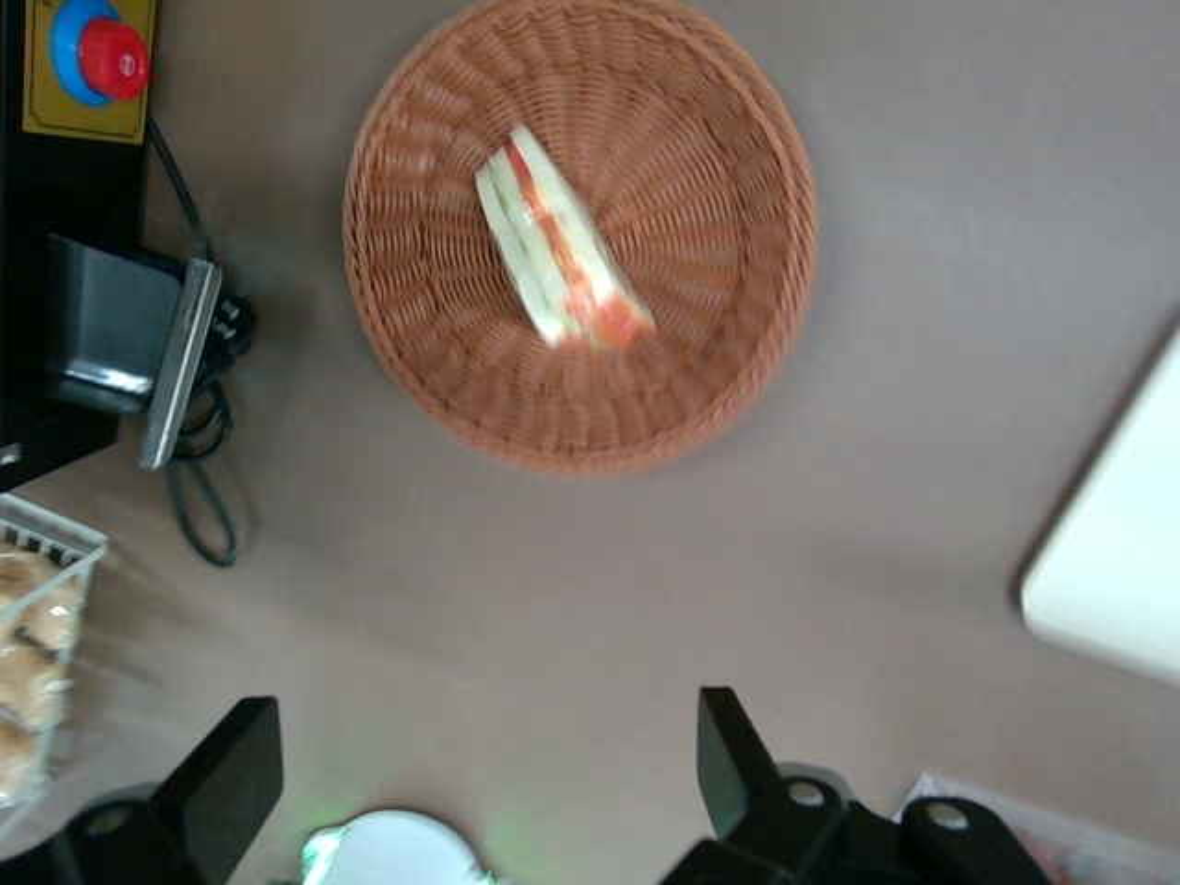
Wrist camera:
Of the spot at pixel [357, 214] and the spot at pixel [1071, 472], the spot at pixel [1071, 472] is lower.
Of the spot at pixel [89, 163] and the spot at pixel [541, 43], the spot at pixel [541, 43] is lower.
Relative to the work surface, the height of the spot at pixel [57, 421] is 0.08 metres.
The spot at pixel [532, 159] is 0.06 metres above the work surface.
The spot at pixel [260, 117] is 0.00 metres above the work surface.
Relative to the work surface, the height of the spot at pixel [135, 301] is 0.07 metres.
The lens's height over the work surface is 0.51 metres.
